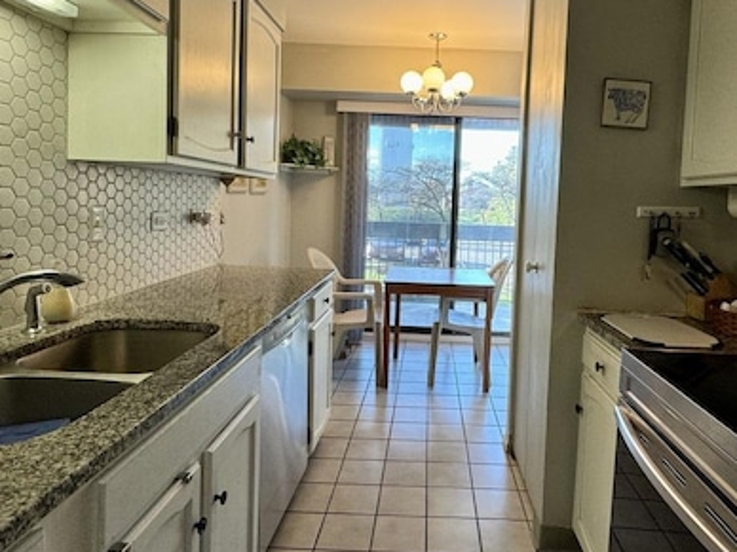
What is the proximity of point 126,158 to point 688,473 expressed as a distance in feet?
5.60

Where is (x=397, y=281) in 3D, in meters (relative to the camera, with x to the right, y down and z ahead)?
(0.22, 0.03, 3.93)

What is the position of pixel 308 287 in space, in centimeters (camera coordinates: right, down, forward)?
(-25, 4, 252)

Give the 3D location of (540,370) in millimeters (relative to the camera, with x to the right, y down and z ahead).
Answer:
(684, 368, 2216)

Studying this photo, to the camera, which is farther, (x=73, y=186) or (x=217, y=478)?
(x=73, y=186)

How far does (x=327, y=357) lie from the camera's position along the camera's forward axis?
2992 millimetres

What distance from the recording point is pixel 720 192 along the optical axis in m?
1.90

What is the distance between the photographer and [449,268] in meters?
4.91

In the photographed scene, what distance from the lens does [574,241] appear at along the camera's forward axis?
78.1 inches

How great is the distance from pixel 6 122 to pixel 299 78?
3372 mm

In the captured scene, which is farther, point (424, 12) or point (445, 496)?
point (424, 12)

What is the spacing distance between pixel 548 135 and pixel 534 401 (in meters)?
1.10

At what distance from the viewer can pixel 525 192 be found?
2.73m

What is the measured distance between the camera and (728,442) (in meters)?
0.99

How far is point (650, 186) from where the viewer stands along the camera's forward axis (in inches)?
76.5

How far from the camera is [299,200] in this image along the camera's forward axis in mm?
5402

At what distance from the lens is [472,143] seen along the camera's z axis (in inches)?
205

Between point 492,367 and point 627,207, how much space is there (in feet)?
9.31

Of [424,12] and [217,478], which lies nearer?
[217,478]

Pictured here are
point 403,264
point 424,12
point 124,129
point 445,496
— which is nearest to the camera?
point 124,129

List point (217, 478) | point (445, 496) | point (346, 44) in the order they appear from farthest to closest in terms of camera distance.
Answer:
point (346, 44) > point (445, 496) > point (217, 478)

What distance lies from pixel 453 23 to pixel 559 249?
7.96 feet

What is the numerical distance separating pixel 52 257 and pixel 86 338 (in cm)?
27
